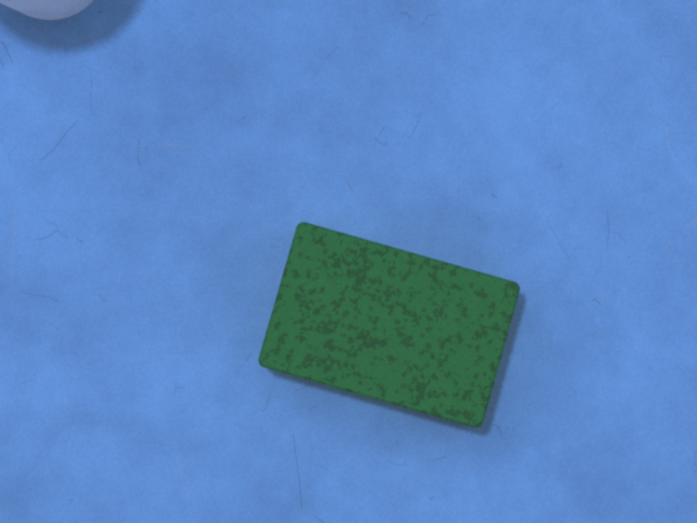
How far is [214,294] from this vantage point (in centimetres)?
77.7

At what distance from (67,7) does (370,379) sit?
216 mm

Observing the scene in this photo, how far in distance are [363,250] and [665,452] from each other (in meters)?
0.169

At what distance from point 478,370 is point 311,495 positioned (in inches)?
3.93

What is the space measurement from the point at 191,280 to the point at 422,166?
0.120m

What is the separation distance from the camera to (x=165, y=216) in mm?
780

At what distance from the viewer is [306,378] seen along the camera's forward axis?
74.1 centimetres

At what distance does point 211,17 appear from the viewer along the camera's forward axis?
78.6 cm

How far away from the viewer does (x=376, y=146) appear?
0.782m

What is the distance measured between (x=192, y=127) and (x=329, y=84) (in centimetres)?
6.7

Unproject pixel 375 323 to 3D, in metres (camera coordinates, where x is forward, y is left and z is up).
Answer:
(0.742, -0.012, -0.028)

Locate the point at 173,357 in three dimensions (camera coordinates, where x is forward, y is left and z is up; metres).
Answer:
(0.775, 0.081, -0.044)

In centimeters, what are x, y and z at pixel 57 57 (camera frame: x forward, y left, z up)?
(78.5, 13.6, 9.5)

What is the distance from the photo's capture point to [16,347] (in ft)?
2.545

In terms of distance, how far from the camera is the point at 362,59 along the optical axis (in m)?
0.784

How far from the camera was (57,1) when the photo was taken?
2.395 feet

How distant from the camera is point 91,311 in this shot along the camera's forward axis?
0.777 meters

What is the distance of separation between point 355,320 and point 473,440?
0.084 meters
